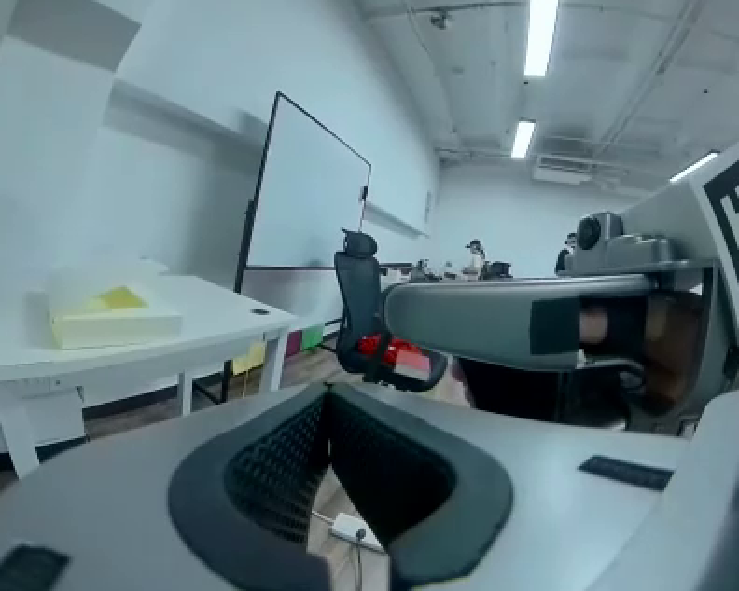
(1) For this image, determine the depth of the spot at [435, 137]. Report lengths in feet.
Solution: 13.7 feet.
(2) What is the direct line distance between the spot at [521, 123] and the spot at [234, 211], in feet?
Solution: 11.1 feet.
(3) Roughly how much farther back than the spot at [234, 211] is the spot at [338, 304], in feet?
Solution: 4.8 feet.
